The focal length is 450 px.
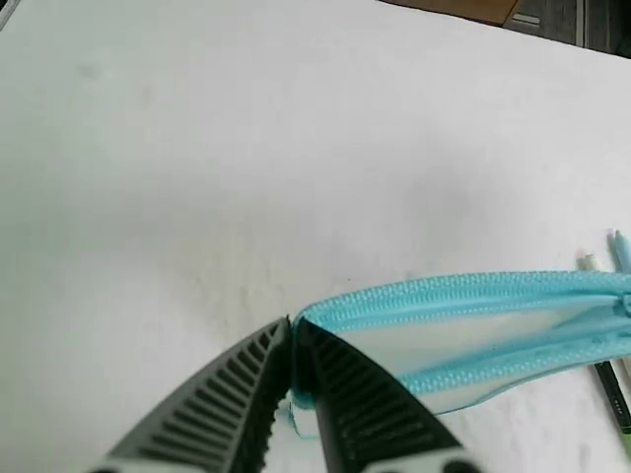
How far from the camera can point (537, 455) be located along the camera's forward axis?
1.109 feet

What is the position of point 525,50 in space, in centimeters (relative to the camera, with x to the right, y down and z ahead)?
(22.1, -17.9, 45.0)

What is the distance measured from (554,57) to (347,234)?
10.93 inches

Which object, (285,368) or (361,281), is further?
(361,281)

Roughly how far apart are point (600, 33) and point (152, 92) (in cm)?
170.6

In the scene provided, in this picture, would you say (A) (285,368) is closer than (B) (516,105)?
Yes

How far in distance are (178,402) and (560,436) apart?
13.93 inches

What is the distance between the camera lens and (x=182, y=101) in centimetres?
43.5

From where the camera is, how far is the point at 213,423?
88mm

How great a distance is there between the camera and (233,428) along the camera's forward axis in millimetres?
88

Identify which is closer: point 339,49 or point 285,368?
point 285,368

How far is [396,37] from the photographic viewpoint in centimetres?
46.2

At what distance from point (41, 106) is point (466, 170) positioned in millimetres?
404

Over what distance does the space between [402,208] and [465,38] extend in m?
0.19

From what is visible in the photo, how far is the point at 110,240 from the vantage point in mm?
381

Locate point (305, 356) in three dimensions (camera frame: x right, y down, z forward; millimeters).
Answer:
(0, 34, 121)

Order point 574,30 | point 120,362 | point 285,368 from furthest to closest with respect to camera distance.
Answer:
point 574,30
point 120,362
point 285,368

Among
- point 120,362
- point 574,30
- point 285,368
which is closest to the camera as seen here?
point 285,368

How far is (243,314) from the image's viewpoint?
36.8 cm

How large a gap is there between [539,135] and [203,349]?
37.2 cm

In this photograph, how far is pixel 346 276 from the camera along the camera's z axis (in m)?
0.39

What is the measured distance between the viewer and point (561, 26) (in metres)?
1.55

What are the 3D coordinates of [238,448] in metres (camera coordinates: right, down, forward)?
(-0.012, 0.041, 0.084)
